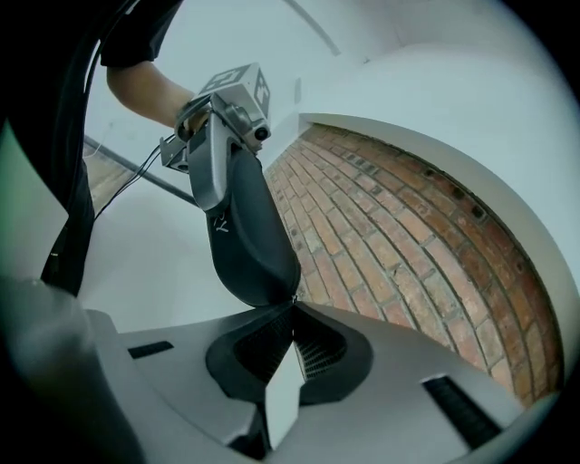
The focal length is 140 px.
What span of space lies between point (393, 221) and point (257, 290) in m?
0.42

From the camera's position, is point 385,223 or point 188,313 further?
point 385,223

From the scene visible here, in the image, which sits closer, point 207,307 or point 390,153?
point 207,307

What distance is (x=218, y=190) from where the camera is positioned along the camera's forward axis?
3.29 inches

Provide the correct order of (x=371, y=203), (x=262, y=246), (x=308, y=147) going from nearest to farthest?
(x=262, y=246)
(x=371, y=203)
(x=308, y=147)

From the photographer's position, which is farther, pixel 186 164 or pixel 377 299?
pixel 377 299

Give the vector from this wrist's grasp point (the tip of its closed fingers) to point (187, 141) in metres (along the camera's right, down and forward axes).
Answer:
(-0.114, -0.158, 0.008)

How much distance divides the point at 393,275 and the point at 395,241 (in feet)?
0.32

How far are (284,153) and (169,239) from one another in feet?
3.60

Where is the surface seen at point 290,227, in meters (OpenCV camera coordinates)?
(-0.016, -0.035, 0.634)

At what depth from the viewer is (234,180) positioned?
100 millimetres

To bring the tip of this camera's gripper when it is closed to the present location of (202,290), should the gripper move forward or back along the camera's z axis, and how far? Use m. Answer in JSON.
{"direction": "forward", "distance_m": 0.194}

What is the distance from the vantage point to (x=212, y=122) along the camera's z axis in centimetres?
8.7

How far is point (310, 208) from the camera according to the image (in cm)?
60.0

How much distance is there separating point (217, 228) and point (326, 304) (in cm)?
39.6

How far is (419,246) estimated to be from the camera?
282mm

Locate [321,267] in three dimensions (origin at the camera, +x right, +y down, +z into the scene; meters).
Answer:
(0.093, 0.113, 0.450)

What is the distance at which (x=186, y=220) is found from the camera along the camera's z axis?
0.38 metres

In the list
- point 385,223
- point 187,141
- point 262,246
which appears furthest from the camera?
point 385,223

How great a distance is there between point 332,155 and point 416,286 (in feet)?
2.25

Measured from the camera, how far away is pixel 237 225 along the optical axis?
0.09 metres

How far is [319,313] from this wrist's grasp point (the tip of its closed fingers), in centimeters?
3.2

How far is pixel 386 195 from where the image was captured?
39.3 cm

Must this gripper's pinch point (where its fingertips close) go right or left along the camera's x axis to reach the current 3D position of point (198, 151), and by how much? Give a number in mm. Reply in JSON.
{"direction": "left", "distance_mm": 67}

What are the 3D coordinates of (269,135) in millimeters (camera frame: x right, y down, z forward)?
(-32, -131, 157)

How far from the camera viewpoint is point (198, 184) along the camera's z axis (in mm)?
83

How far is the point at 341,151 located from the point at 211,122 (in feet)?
2.31
